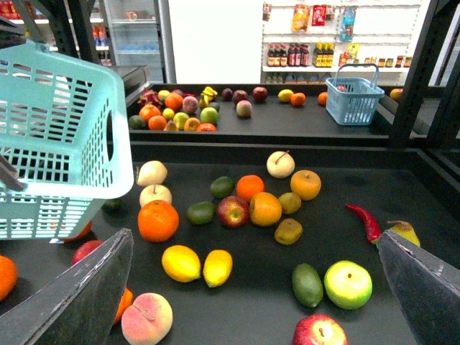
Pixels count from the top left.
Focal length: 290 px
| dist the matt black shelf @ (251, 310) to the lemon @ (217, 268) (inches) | 4 |
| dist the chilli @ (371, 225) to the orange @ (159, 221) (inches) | 21 |
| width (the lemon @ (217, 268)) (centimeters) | 6 |
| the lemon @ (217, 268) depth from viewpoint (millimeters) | 577 |
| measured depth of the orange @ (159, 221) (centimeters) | 66 |
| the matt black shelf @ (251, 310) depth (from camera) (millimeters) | 544 |
